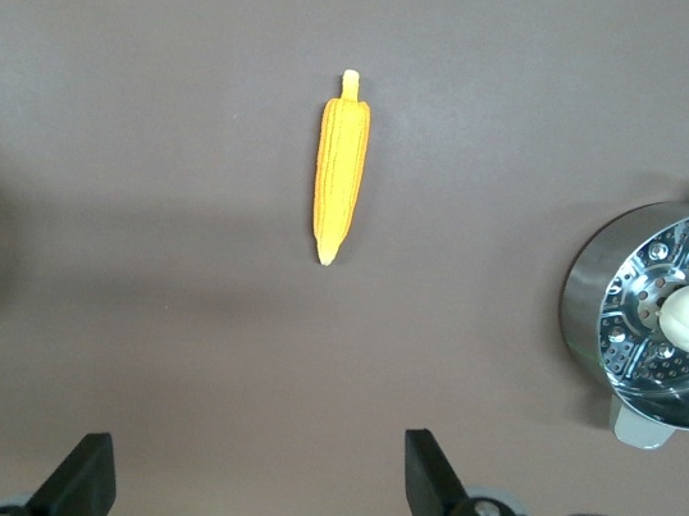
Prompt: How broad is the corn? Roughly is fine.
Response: Just about 5 centimetres.

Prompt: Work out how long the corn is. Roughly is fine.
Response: 21 centimetres, roughly.

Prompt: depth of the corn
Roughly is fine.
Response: Its depth is about 51 centimetres.

